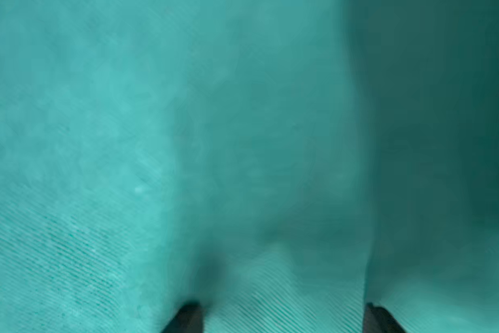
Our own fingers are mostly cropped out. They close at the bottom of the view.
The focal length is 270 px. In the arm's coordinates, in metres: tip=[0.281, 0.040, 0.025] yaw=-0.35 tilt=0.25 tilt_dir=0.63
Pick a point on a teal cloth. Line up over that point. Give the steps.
Teal cloth: pixel (211, 115)
Where the gripper would land: (281, 300)
Error right in the picture ≈ -0.022 m
Error up in the picture ≈ 0.066 m
Picture right, in the arm's axes = (cos(yaw), sin(yaw)) = (cos(-0.35), sin(-0.35)) = (0.939, -0.343)
Picture up, in the arm's axes = (-sin(yaw), cos(yaw)) = (0.343, 0.939)
Move = error right · picture right + error up · picture up = -0.022 · (0.939, -0.343) + 0.066 · (0.343, 0.939) = (0.002, 0.070) m
Goal = tip + move = (0.281, 0.040) + (0.002, 0.070) = (0.283, 0.110) m
Length of the move = √(0.002² + 0.070²) = 0.070 m
Lined up before the move (within 0.02 m)? 0.070 ≥ 0.02, so no
